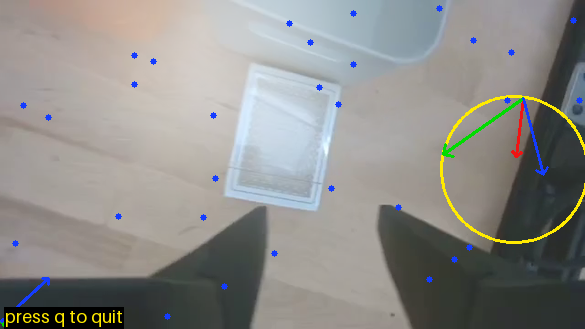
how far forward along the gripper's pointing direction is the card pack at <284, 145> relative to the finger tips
About 125 mm.

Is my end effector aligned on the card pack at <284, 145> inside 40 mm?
Yes.

